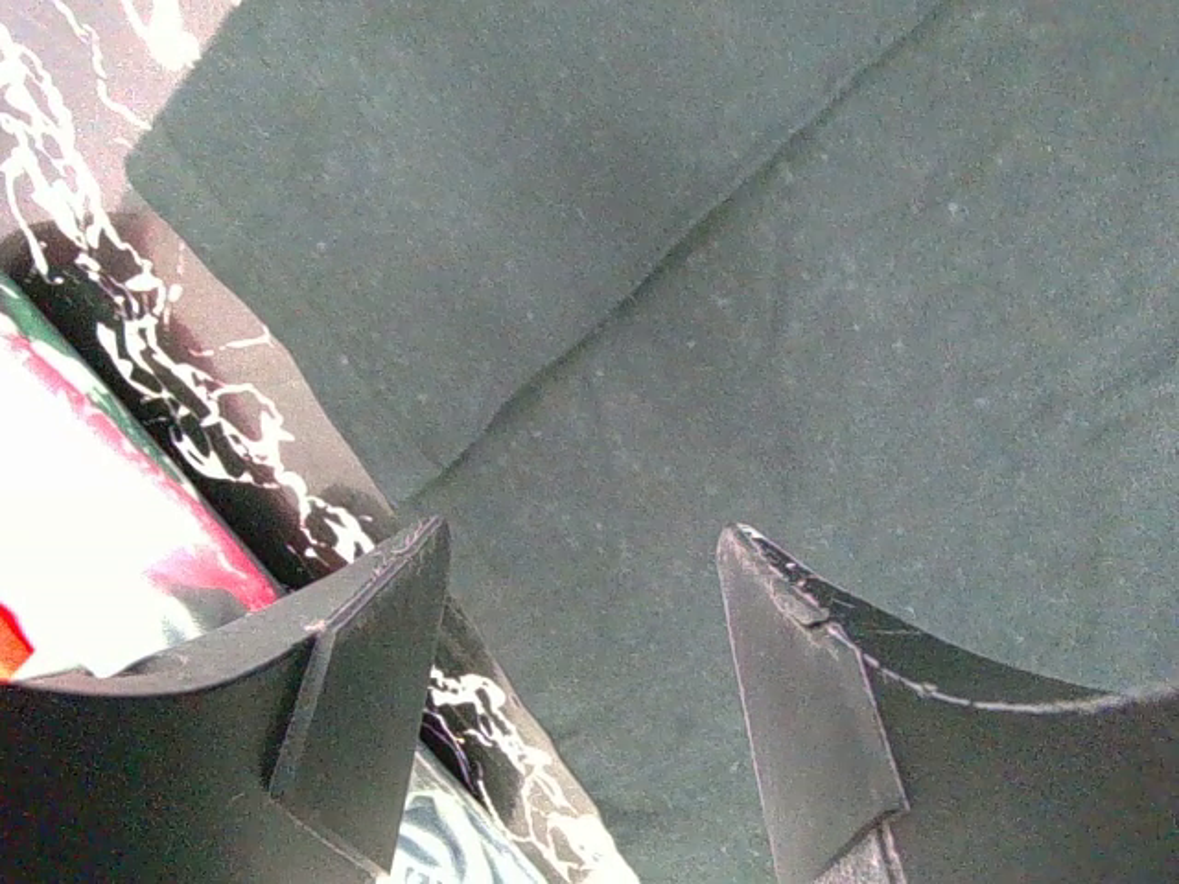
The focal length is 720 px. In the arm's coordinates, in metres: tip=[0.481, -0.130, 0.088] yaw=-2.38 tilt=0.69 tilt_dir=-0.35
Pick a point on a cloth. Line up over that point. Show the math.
Cloth: pixel (828, 277)
Where the gripper would land: (667, 456)
Offset right in the image ≈ 0.041 m
Offset up in the image ≈ 0.053 m
Image right, in the arm's axes = (cos(yaw), sin(yaw)) = (cos(-2.38), sin(-2.38)) = (-0.724, -0.690)
Image up, in the arm's axes = (-sin(yaw), cos(yaw)) = (0.690, -0.724)
Move = offset right × image right + offset up × image up = 0.041 × (-0.724, -0.690) + 0.053 × (0.690, -0.724) = (0.007, -0.067) m
New position = tip + move = (0.481, -0.130) + (0.007, -0.067) = (0.488, -0.197) m
Distance to move = √(0.007² + (-0.067)²) = 0.067 m
Lined up already (within 0.02 m)? 0.067 ≥ 0.02, so no
